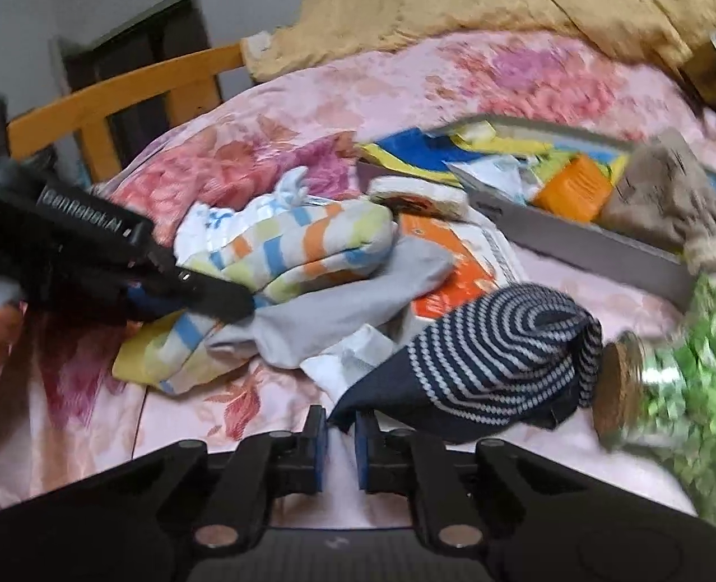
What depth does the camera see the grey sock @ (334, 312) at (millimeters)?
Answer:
around 190 millimeters
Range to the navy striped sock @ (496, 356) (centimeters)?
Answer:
around 15.2 centimeters
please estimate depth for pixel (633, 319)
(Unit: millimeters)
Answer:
around 222 millimeters
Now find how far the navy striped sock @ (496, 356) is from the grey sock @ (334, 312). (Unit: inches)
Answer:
around 3.0 inches
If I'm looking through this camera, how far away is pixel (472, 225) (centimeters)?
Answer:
around 28.0 centimeters
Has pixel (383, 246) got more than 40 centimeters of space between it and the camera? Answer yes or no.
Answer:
no
